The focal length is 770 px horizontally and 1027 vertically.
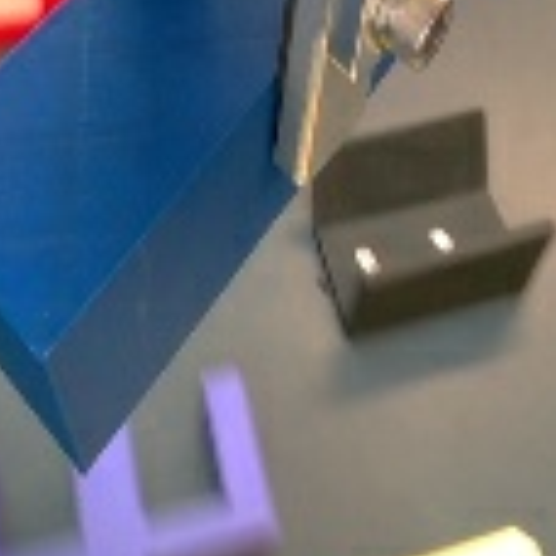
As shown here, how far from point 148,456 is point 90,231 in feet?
0.988

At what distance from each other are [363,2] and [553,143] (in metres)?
0.462

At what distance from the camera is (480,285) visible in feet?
1.546

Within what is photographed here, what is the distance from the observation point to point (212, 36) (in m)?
0.150

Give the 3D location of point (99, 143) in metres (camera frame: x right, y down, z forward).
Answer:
(-0.033, -0.019, 0.138)

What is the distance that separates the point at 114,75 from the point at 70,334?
0.136ft

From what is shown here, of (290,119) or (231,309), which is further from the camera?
(231,309)

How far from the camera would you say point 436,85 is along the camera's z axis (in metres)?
0.561

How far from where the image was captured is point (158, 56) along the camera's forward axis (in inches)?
5.80

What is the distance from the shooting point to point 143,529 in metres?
0.372

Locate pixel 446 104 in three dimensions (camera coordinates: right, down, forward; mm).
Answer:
(118, -93, 555)

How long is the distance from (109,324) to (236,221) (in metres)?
0.037

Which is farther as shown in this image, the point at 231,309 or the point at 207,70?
the point at 231,309

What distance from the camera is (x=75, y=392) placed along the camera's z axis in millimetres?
135

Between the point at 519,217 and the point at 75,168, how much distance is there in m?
0.429

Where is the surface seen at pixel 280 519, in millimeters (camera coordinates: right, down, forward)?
(0, 95, 414)

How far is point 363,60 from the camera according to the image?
0.134 m

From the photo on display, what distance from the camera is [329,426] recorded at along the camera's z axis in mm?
441

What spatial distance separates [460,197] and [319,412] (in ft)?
0.501

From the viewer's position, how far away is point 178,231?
0.141 metres
